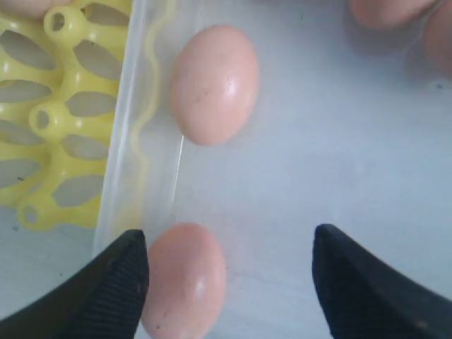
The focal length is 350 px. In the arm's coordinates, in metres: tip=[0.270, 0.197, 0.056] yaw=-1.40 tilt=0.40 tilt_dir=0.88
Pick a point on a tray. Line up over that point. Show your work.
Tray: at (57, 120)
Spot straight below the gripper: (260, 211)
Offset right in the image ≈ -0.095 m
Offset up in the image ≈ 0.046 m
Image right, in the arm's axes = (cos(yaw), sin(yaw)) = (cos(-1.40), sin(-1.40)) = (0.170, -0.985)
Image up, in the arm's axes = (-sin(yaw), cos(yaw)) = (0.985, 0.170)
Move = offset right × image right + offset up × image up = -0.095 × (0.170, -0.985) + 0.046 × (0.985, 0.170) = (0.029, 0.101) m
New position = tip + move = (0.270, 0.197) + (0.029, 0.101) = (0.299, 0.298) m
Distance to move = √(0.029² + 0.101²) = 0.105 m
Lined up to begin with (within 0.02 m)? 0.105 ≥ 0.02, so no
